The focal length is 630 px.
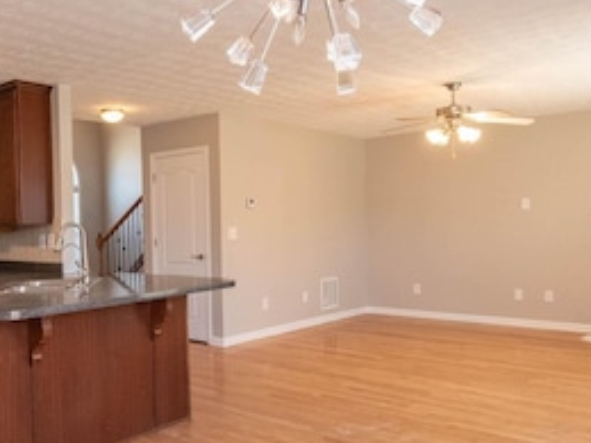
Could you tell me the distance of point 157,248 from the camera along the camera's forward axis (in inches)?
271

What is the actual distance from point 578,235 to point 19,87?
5.96m

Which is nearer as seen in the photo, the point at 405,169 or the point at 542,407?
the point at 542,407

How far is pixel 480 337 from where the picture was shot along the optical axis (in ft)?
23.5

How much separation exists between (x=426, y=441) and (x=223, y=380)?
1.77 m

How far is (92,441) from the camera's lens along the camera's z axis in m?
3.33

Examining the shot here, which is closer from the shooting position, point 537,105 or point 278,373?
point 278,373

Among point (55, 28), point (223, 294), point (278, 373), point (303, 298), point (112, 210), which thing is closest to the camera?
point (55, 28)

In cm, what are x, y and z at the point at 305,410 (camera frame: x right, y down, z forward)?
(4, 127, 429)

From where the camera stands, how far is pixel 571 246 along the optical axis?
7.59 m

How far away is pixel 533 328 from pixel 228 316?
11.6 ft

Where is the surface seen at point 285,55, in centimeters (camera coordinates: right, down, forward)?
(-11, -110, 435)

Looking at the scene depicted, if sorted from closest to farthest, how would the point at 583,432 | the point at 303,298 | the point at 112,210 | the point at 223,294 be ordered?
the point at 583,432 → the point at 223,294 → the point at 303,298 → the point at 112,210

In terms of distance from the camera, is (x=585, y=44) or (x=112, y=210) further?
(x=112, y=210)

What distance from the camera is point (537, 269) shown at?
25.5ft

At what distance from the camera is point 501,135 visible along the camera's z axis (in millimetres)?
7956

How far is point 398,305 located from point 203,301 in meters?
3.12

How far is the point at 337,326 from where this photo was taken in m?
7.67

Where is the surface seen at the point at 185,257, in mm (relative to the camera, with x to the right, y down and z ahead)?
(-1199, 391, 6607)

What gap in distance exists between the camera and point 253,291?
6.75 meters

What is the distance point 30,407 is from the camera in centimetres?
303

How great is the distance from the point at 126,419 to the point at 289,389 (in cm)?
153

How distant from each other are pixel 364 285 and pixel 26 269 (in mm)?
4817
